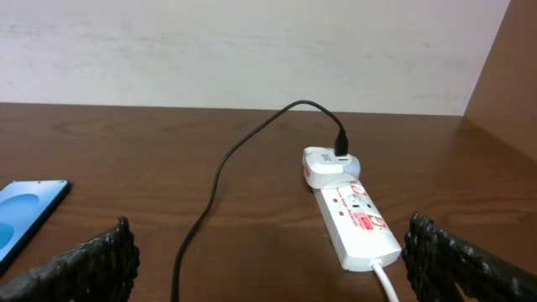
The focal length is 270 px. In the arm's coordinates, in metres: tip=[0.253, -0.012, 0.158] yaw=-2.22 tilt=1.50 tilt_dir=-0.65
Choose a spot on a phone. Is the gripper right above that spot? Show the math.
Phone: at (30, 198)
Spot straight below the gripper: below the picture
Offset right in the picture ≈ -0.287 m
Offset up in the picture ≈ 0.193 m
Picture right, in the arm's axes = (cos(yaw), sin(yaw)) = (cos(-2.22), sin(-2.22)) = (-0.605, -0.797)
Picture up, in the arm's axes = (-sin(yaw), cos(yaw)) = (0.797, -0.605)
Move = offset right · picture right + offset up · picture up = -0.287 · (-0.605, -0.797) + 0.193 · (0.797, -0.605) = (0.327, 0.112) m
New position = tip + move = (0.253, -0.012) + (0.327, 0.112) = (0.580, 0.100) m
Distance to move = √(0.327² + 0.112²) = 0.346 m
Lined up (within 0.02 m)? 0.346 ≥ 0.02, so no
